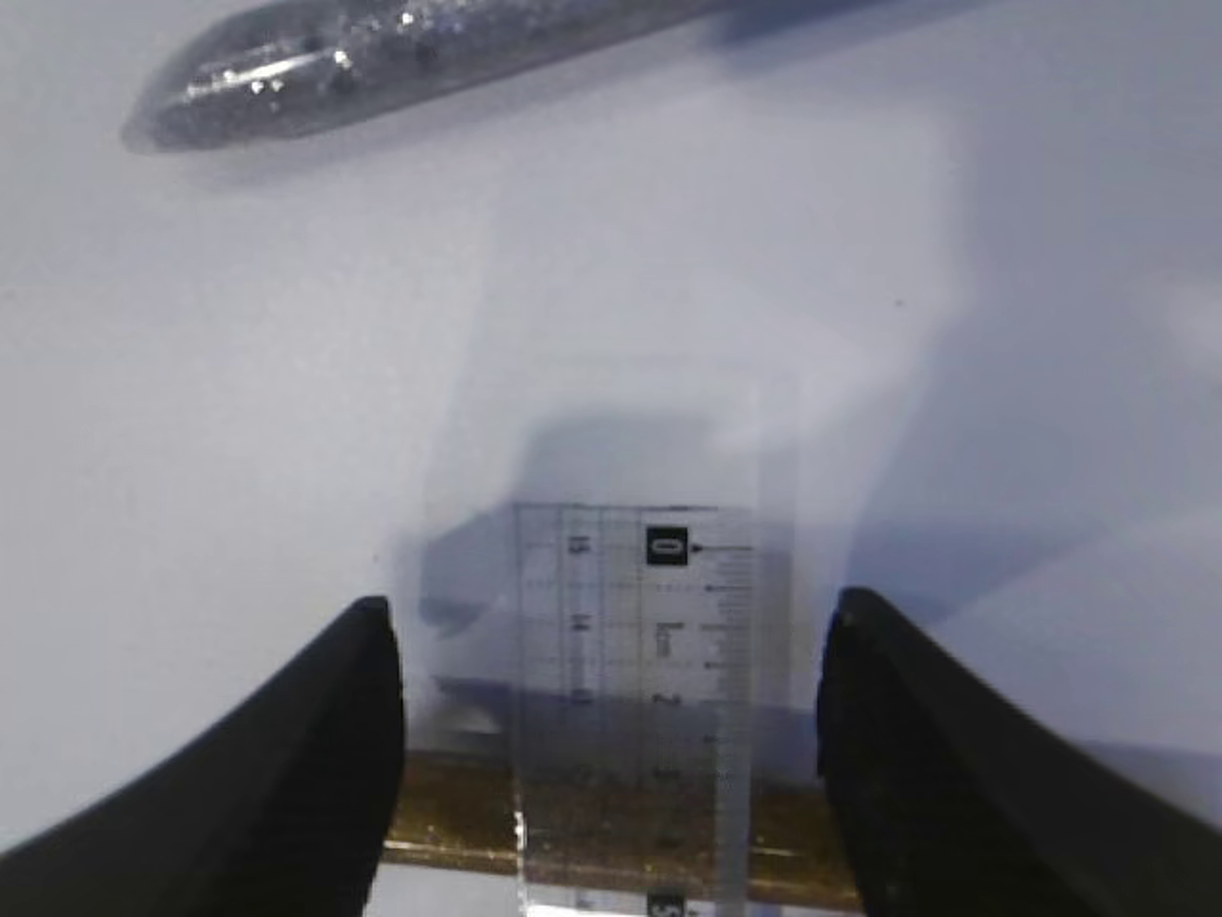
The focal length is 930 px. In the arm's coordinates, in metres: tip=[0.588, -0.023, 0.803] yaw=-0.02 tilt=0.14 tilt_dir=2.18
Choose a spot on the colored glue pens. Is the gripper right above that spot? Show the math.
Colored glue pens: pixel (575, 812)
Going straight down, the gripper lands at: (605, 618)
Offset right in the image ~ -0.003 m
Offset up in the image ~ -0.026 m
Image right, in the arm's axes = (cos(yaw), sin(yaw)) = (cos(-0.02), sin(-0.02)) = (1.000, -0.020)
Image up, in the arm's axes = (-sin(yaw), cos(yaw)) = (0.020, 1.000)
Move = offset right * image right + offset up * image up = -0.003 * (1.000, -0.020) + (-0.026) * (0.020, 1.000) = (-0.004, -0.026) m
Target = tip + move = (0.588, -0.023) + (-0.004, -0.026) = (0.584, -0.049) m
Length of the move = sqrt((-0.004)**2 + (-0.026)**2) = 0.026 m
Lined up (within 0.02 m)? 0.026 >= 0.02, so no
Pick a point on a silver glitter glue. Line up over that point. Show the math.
Silver glitter glue: pixel (403, 58)
Going straight down, the gripper lands at: (605, 618)
Offset right in the image ~ -0.022 m
Offset up in the image ~ 0.068 m
Image right, in the arm's axes = (cos(yaw), sin(yaw)) = (cos(-0.02), sin(-0.02)) = (1.000, -0.020)
Image up, in the arm's axes = (-sin(yaw), cos(yaw)) = (0.020, 1.000)
Move = offset right * image right + offset up * image up = -0.022 * (1.000, -0.020) + 0.068 * (0.020, 1.000) = (-0.021, 0.068) m
Target = tip + move = (0.588, -0.023) + (-0.021, 0.068) = (0.567, 0.045) m
Length of the move = sqrt((-0.021)**2 + 0.068**2) = 0.071 m
Lined up before the move (within 0.02 m)? 0.071 >= 0.02, so no
